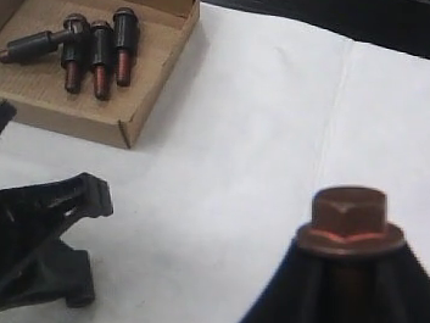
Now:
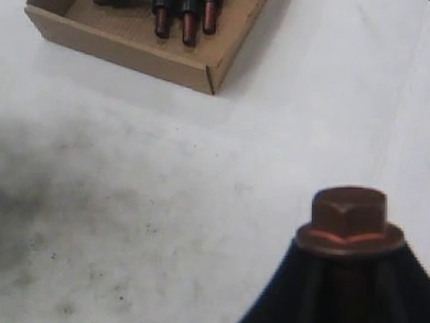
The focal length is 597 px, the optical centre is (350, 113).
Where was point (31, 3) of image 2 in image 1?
out of view
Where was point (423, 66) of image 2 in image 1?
[346, 104]
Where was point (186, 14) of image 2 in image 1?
[99, 66]
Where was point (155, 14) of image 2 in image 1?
[65, 68]
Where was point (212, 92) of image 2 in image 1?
[128, 146]
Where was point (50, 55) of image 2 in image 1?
out of view
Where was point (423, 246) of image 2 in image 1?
hidden
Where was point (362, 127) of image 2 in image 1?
[287, 171]
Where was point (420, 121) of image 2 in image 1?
[346, 160]
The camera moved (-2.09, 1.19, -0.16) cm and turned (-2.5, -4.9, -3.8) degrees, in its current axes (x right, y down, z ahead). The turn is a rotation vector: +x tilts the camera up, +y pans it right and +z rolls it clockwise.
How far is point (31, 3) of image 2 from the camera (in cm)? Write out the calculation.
Match in image 1: out of view, so can't triangulate
Depth ≈ 47.0 cm
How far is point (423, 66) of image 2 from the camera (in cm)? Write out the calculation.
Match in image 1: (346, 104)
Lens distortion: small
Corrected for the turn = (346, 104) rotated by (2.5, 4.9, 3.8) degrees = (399, 79)
Disparity in x = 399 - 423 = -24 px
Pixels from centre = 399 - 350 = 49 px
Depth = (focal length × move right - pixels from centre × move ahead) / disparity = (597 × (-2.09) - 49 × (-0.16)) / (-24) = (-1247.73 - (-7.84)) / (-24) = -1239.89 / (-24) = 51.7 cm
